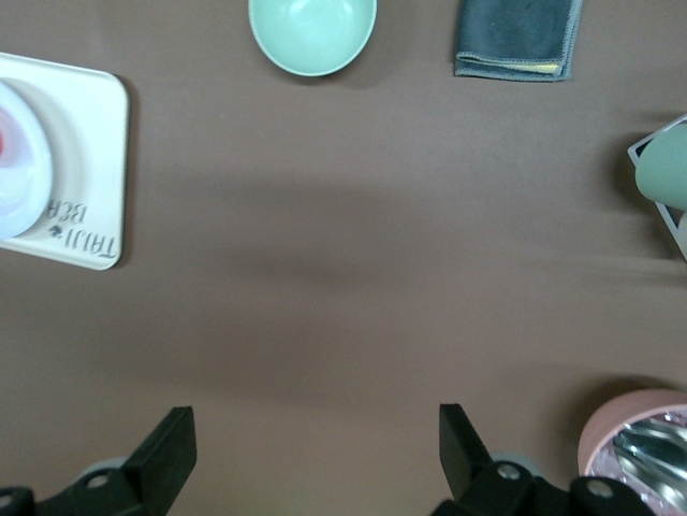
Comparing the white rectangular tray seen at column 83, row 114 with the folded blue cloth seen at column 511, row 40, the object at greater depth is the white rectangular tray.
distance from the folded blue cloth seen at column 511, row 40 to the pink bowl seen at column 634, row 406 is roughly 42.4 centimetres
